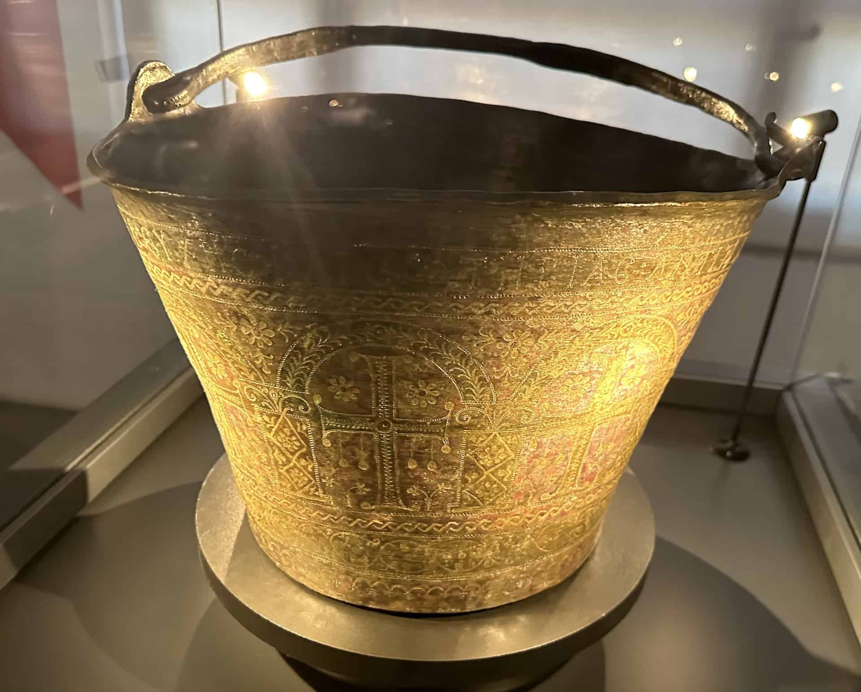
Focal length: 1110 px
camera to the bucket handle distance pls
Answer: About 50.5cm.
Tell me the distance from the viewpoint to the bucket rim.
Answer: About 34.4cm.
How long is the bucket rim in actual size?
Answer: About 22.0cm.
